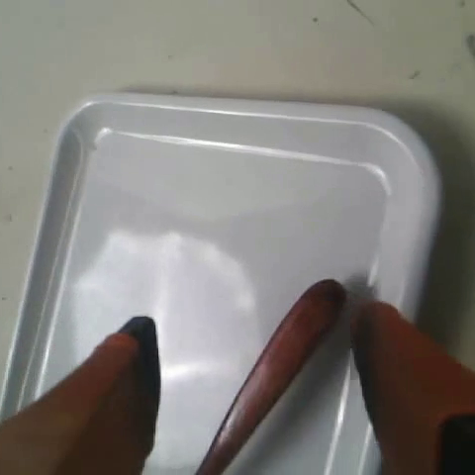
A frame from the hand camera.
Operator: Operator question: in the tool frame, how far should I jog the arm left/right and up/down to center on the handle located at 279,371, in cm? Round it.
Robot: 1 cm to the right; 3 cm down
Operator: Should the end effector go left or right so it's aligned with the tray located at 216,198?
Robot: left
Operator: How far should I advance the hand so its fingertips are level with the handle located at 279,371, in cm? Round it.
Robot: ~3 cm
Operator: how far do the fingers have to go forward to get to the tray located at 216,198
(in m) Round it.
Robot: ~0.09 m
